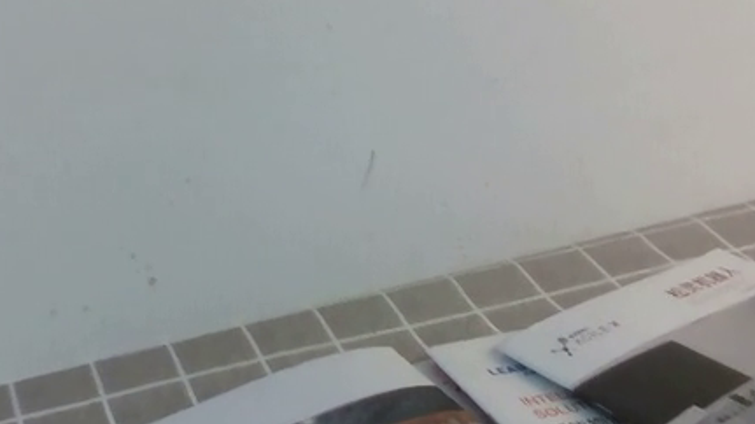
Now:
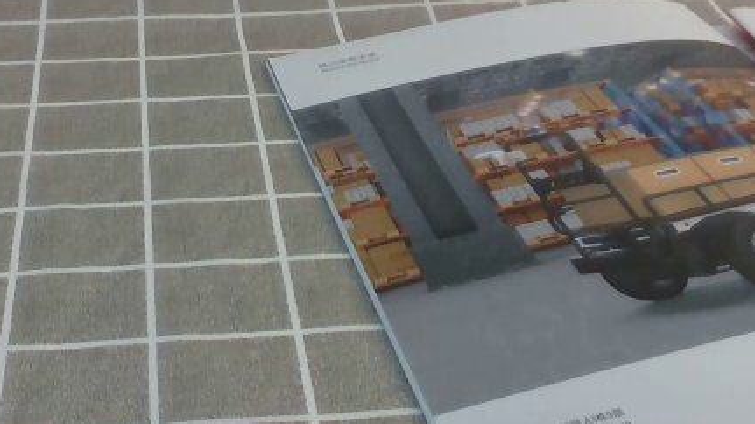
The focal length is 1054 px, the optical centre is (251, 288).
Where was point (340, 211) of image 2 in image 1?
out of view
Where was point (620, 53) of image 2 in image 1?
[343, 415]
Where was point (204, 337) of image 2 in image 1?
out of view
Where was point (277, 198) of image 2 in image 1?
out of view
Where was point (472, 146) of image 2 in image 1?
out of view
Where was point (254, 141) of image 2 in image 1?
out of view
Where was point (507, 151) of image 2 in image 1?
out of view
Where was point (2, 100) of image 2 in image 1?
out of view
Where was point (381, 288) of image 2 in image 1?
out of view
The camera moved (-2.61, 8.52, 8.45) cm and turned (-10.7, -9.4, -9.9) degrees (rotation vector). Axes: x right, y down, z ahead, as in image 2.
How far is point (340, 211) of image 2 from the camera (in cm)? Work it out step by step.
Match in image 1: out of view, so can't triangulate
Estimated depth: about 41.0 cm
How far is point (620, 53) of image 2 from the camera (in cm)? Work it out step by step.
Match in image 1: (343, 415)
Lens distortion: small
Corrected for the turn = (343, 415) rotated by (10.7, 9.4, 9.9) degrees = (513, 248)
Parallax in y = 248 - 53 = 195 px
Pixels from centre = 248 - 288 = -40 px
Depth = (focal length * move down - pixels from centre * move ahead) / parallax = (1054 * 8.52 - (-40) * 8.45) / 195 = (8980.08 - (-338)) / 195 = 9318.08 / 195 = 47.8 cm
